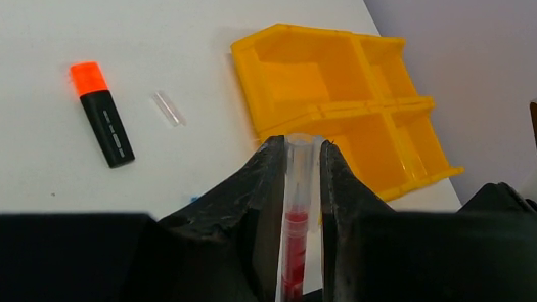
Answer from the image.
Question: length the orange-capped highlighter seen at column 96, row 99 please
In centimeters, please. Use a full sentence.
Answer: The length of the orange-capped highlighter seen at column 96, row 99 is about 10.4 cm.

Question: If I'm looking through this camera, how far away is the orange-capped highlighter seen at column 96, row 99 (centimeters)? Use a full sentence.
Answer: In camera coordinates, the orange-capped highlighter seen at column 96, row 99 has a depth of 37.3 cm.

